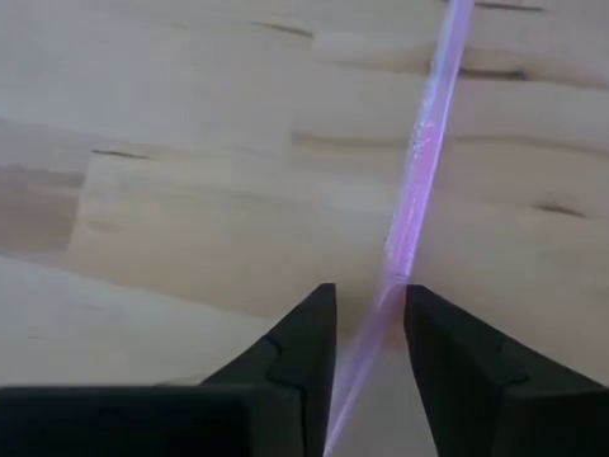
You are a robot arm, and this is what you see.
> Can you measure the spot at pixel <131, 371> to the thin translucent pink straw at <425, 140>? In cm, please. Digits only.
8.1
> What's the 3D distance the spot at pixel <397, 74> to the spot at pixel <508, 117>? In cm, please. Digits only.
2.5
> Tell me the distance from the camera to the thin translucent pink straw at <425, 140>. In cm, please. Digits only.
8.6
